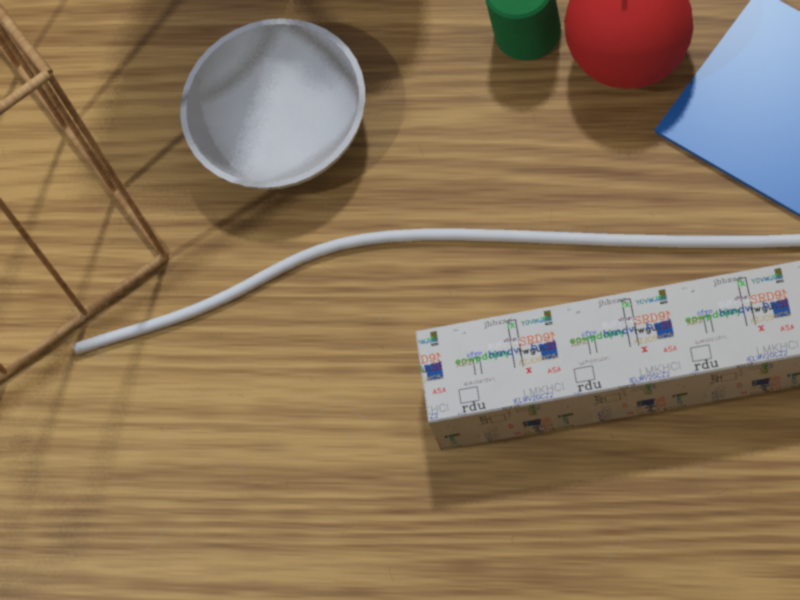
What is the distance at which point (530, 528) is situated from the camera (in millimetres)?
1046

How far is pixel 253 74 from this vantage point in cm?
115.0

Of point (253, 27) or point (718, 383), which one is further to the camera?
point (253, 27)

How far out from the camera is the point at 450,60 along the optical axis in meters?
1.143

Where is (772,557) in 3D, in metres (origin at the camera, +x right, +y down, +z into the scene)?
(0.166, 0.115, 1.023)

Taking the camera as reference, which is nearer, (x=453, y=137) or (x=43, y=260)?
(x=43, y=260)

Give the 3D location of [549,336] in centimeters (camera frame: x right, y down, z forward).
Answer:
(6.7, 1.6, 103.6)

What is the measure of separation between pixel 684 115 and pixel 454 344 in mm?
170

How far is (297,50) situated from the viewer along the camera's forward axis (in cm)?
114.4

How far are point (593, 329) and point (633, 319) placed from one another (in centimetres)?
1.8

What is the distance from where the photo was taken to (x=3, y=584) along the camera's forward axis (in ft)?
3.529

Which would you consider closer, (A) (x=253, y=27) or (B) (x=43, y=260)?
(B) (x=43, y=260)

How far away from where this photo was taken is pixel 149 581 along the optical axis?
1065 mm

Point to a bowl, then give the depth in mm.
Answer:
(273,104), 1144 mm

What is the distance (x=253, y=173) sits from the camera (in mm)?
1127

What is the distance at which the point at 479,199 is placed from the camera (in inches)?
43.76

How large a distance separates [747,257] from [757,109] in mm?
76

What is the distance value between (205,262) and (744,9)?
0.291 meters
